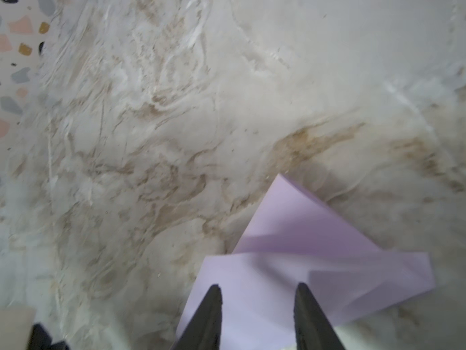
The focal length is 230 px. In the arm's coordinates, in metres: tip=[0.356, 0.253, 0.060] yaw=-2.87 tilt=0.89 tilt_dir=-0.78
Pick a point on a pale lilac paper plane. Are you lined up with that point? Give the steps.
Pale lilac paper plane: at (297, 244)
Spot straight below the gripper: (292, 279)
Error right in the image ≈ 0.005 m
Error up in the image ≈ 0.017 m
Image right, in the arm's axes = (cos(yaw), sin(yaw)) = (cos(-2.87), sin(-2.87)) = (-0.963, -0.268)
Image up, in the arm's axes = (-sin(yaw), cos(yaw)) = (0.268, -0.963)
Move = error right × image right + error up × image up = 0.005 × (-0.963, -0.268) + 0.017 × (0.268, -0.963) = (0.000, -0.018) m
Target = tip + move = (0.356, 0.253) + (0.000, -0.018) = (0.356, 0.235) m
Distance to move = √(0.000² + (-0.018)²) = 0.018 m
Lined up (within 0.02 m)? 0.018 < 0.02, so yes
